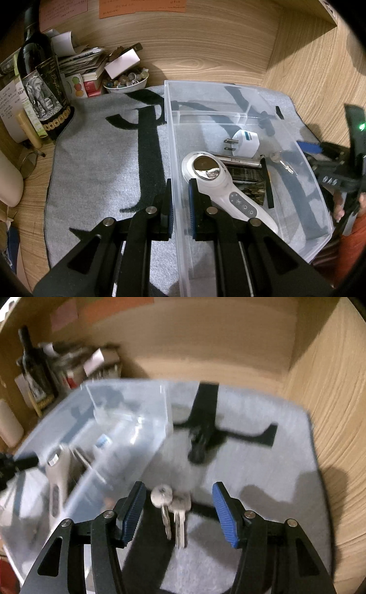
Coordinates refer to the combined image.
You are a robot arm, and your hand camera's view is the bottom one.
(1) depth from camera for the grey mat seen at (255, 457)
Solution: Around 183 millimetres.
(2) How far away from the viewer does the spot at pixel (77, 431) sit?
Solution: Around 224 millimetres.
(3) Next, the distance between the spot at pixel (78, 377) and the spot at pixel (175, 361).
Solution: Around 259 millimetres.
